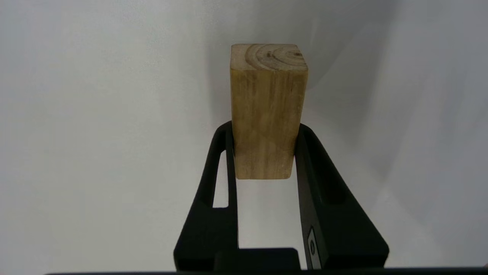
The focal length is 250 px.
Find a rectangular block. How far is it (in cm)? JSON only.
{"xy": [268, 66], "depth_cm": 9.3}
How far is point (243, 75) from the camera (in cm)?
9.2
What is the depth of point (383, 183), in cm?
16.2
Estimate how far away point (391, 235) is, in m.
0.191
